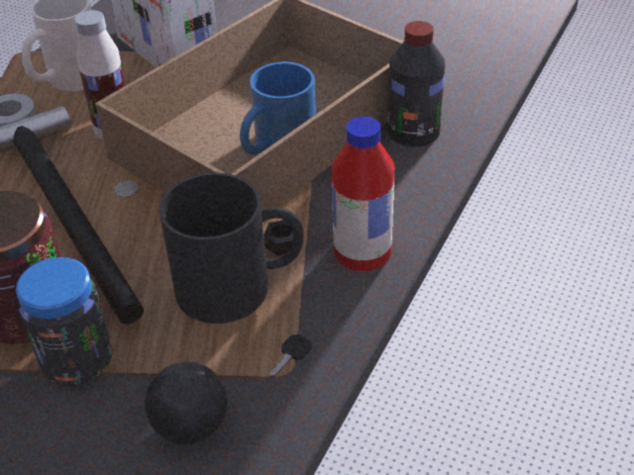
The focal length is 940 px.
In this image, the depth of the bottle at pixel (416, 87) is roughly 100 cm.
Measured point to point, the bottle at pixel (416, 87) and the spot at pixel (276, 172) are 18 cm apart.
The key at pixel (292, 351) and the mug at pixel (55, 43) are 51 cm apart.
